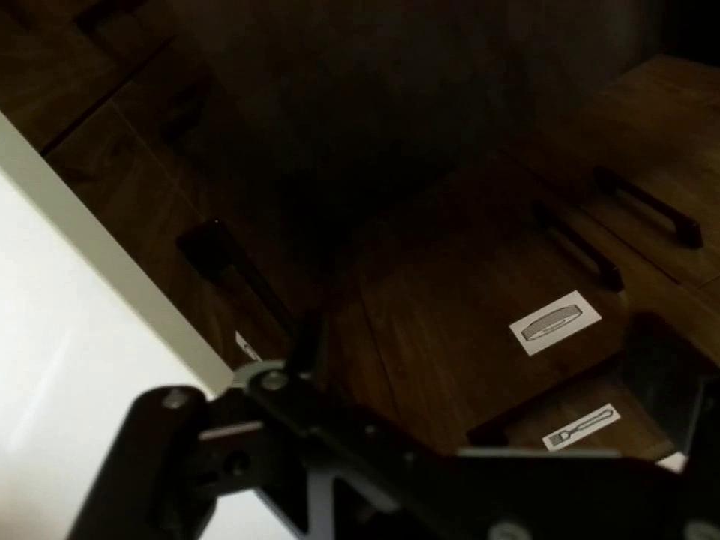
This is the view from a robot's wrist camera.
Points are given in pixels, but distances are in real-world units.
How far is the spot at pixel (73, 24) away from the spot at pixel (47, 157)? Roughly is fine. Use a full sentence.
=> As the crow flies, the spot at pixel (73, 24) to the spot at pixel (47, 157) is 20 centimeters.
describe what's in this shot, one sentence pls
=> A tilted, dim view past a black gripper shows dark wooden cabinets with black handles and small white picture labels, with a bright white surface at the left.
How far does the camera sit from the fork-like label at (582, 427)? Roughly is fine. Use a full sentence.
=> In camera coordinates, the fork-like label at (582, 427) has a depth of 52 centimeters.
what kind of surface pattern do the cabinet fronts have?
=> They have a dark brown wood-grain pattern.
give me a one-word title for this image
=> Cabinets
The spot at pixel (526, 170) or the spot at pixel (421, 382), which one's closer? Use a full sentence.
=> Weighing the spot at pixel (421, 382) against the spot at pixel (526, 170) for camera distance, the nearer is the spot at pixel (421, 382).
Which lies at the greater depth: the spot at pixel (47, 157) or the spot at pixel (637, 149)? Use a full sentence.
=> Of the spot at pixel (47, 157) and the spot at pixel (637, 149), the camera is farther from the spot at pixel (637, 149).
